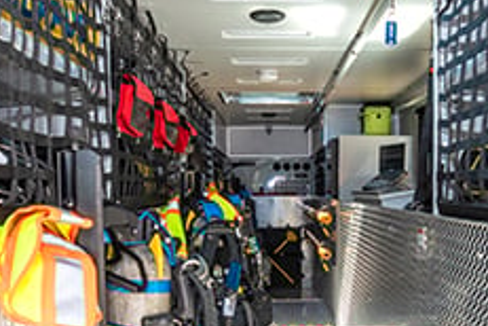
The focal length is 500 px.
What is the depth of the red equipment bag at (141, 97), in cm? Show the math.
Opposite edges: (139, 77), (132, 137)
True size ≈ 32.5 cm
Apparent size = √((139 − 132)² + (137 − 77)²) = 60 px
Distance = focal length × true size / apparent size = 500 × 32.5 / 60 = 270.8 cm
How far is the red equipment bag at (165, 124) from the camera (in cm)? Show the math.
Opposite edges: (163, 99), (156, 149)
True size ≈ 36.4 cm
Apparent size = √((163 − 156)² + (149 − 99)²) = 50 px
Distance = focal length × true size / apparent size = 500 × 36.4 / 50 = 364.0 cm
